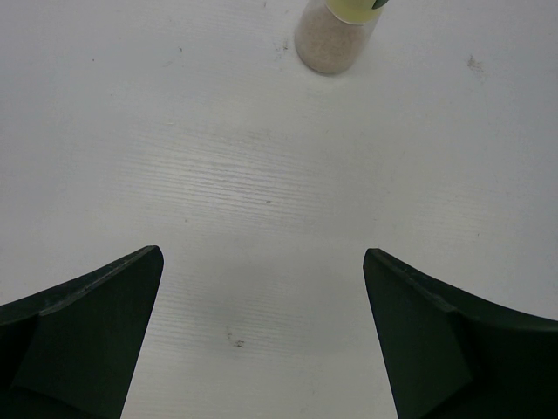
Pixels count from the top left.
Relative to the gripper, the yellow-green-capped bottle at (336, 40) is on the right.
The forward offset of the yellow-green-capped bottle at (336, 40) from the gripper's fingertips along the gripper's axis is 8 inches.
